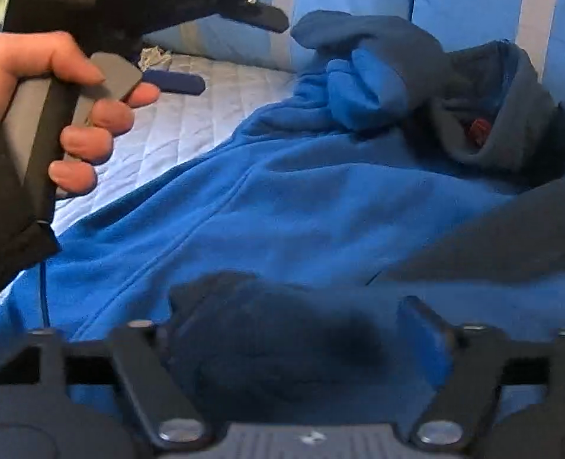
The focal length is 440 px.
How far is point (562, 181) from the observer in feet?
0.757

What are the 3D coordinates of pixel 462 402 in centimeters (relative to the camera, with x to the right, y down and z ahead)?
(2.9, 2.9, 6.4)

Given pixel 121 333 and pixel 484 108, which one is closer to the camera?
pixel 121 333

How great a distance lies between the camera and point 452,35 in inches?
20.75

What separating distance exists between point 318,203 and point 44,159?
24.3cm

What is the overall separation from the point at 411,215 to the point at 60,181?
0.273 meters

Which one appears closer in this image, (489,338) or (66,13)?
(489,338)

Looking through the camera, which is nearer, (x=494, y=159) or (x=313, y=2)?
(x=494, y=159)

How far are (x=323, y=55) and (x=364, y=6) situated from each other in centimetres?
18.7

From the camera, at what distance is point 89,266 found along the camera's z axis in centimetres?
33.8

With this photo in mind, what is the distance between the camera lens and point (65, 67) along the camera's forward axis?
198mm

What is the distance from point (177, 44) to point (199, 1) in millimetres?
676

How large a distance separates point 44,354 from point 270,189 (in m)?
0.330

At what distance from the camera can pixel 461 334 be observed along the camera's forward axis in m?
0.092

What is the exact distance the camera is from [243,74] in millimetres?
733

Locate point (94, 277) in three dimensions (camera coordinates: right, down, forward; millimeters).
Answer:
(-152, 40, 334)

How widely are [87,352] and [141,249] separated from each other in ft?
0.916

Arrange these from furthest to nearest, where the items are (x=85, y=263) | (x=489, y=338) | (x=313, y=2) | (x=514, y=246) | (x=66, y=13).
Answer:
(x=313, y=2) > (x=85, y=263) > (x=514, y=246) > (x=66, y=13) > (x=489, y=338)

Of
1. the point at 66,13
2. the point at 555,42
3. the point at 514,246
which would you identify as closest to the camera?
the point at 66,13

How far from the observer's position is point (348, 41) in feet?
1.401

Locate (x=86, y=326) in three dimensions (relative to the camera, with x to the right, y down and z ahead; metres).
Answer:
(-0.141, 0.070, 0.290)

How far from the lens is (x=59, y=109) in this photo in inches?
8.24

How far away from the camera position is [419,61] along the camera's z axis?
38.8 cm
